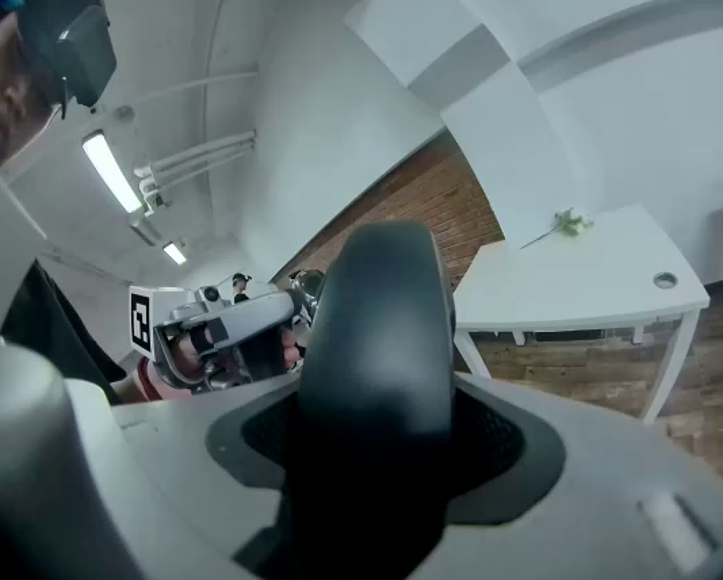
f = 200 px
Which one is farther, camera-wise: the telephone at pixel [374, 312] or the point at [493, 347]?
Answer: The point at [493, 347]
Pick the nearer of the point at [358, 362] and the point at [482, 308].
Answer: The point at [358, 362]
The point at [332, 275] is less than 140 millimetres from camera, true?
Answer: Yes
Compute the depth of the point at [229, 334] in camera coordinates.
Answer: ~152 millimetres
